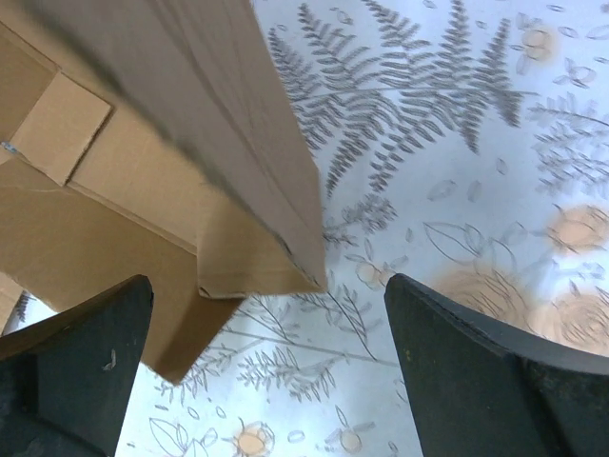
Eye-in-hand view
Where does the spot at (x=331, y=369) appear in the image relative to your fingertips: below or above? below
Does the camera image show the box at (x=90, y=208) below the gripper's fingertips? no
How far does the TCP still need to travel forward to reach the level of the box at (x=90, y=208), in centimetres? 7.3 cm
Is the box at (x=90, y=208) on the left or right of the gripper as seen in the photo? left
